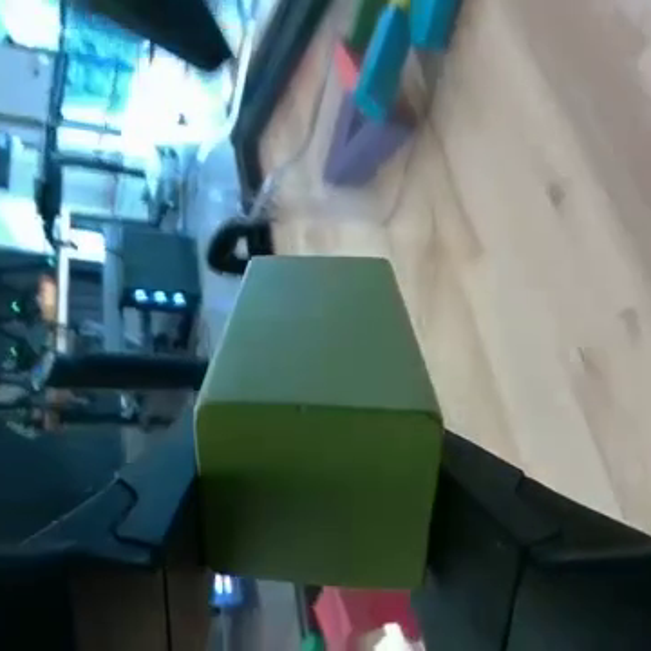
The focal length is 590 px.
[request] Quick check: width of the light green block at x=319, y=416, in m? Round it.
[reply] 0.03
[request] I'd like the distance from the camera to the light green block at x=319, y=416. Answer in m. Round it.
[reply] 0.07
